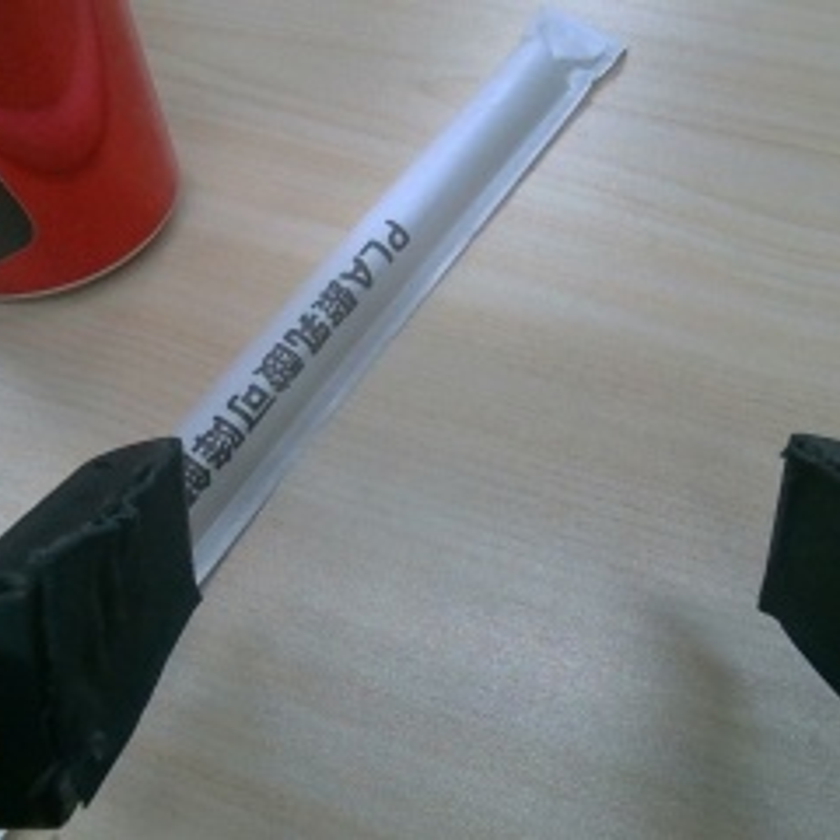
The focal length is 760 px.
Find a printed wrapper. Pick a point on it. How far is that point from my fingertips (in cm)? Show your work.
Where the fingertips would meet: pixel (468, 464), depth ≈ 11.2 cm
Printed wrapper: pixel (369, 330), depth ≈ 14.1 cm
Ahead = object depth - fingertip depth = 14.1 - 11.2 = 2.9 cm
Right of the fingertips ≈ -1.6 cm
Down from the fingertips ≈ -2.3 cm
Total distance = sqrt(ahead^2 + right^2 + down^2) = sqrt(2.9^2 + (-1.6)^2 + (-2.3)^2) = 4.0 cm
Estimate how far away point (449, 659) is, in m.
0.114
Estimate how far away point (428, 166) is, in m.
0.156
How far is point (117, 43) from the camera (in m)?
0.129
